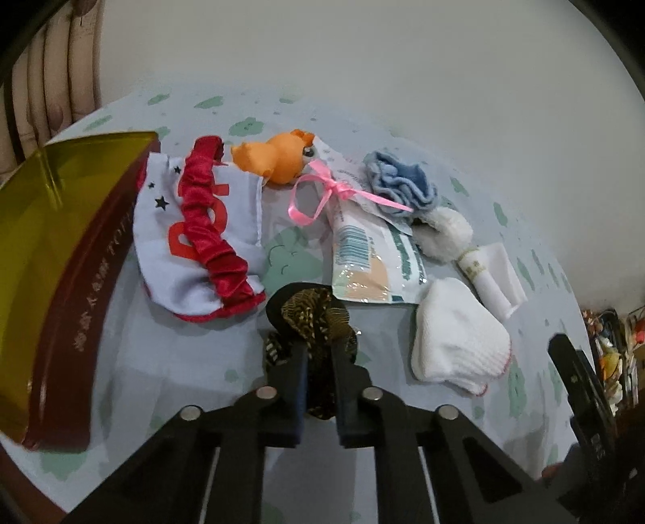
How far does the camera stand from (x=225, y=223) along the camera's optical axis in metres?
0.147

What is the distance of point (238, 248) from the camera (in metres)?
0.146

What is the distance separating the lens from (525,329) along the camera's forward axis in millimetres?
220

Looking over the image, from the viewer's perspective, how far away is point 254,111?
33.3 cm

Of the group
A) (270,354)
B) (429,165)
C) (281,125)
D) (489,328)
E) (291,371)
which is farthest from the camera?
(429,165)

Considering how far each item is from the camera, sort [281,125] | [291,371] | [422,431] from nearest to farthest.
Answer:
[422,431], [291,371], [281,125]

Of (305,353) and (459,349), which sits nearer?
(305,353)

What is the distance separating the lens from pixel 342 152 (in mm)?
315

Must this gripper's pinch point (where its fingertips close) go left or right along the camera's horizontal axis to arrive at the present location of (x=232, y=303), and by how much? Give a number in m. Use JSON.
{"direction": "left", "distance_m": 0.044}

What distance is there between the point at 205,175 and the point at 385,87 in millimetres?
401

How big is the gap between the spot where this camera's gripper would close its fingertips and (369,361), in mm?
45

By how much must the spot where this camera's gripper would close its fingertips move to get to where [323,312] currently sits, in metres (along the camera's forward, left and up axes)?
(-0.004, -0.003, 0.015)

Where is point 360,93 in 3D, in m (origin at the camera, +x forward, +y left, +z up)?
(0.368, -0.077, 0.339)

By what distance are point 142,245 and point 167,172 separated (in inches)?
2.12

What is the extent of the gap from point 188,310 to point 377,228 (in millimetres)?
144

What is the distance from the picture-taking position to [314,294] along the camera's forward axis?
132 mm

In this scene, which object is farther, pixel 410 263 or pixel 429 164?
pixel 429 164

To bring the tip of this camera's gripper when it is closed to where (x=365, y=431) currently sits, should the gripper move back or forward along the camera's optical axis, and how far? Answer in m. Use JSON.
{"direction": "back", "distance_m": 0.067}

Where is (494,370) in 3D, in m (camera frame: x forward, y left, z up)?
(0.131, -0.122, -0.066)

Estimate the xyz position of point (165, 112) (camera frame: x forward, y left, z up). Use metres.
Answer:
(0.281, 0.252, 0.267)

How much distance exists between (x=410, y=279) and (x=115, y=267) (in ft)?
0.698

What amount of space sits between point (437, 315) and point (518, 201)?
1.724 ft

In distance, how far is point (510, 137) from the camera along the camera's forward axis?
33.1 cm

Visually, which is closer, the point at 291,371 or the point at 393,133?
the point at 291,371

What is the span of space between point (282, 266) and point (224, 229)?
0.051m

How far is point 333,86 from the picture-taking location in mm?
365

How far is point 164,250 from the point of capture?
11.3cm
